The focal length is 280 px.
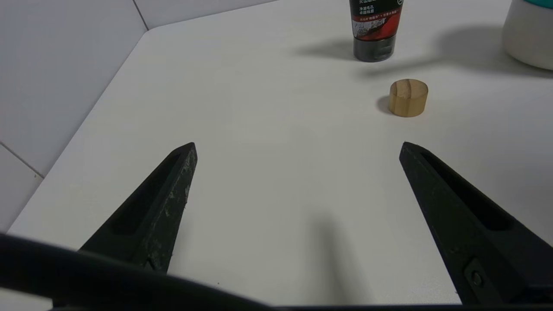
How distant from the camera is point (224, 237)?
8.02 inches

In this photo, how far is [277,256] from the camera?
0.186 m

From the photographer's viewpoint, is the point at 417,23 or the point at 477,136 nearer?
the point at 477,136

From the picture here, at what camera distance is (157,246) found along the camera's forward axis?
3.02 inches

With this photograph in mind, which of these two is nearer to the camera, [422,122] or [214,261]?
[214,261]

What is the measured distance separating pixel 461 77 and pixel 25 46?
1.501 ft

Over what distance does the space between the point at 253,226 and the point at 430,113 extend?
0.187 meters

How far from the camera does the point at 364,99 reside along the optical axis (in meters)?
0.281

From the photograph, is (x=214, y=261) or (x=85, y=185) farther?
(x=85, y=185)

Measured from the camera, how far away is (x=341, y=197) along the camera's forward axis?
208 mm

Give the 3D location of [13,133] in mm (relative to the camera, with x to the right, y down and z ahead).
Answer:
(-253, -19, 268)

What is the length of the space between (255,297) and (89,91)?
1.196 ft

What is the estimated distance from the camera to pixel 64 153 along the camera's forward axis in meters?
0.315

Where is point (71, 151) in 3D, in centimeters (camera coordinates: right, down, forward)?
(-23.1, -0.2, 31.5)

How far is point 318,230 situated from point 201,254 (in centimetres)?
8.4

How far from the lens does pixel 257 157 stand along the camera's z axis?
253mm

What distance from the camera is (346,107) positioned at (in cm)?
27.8
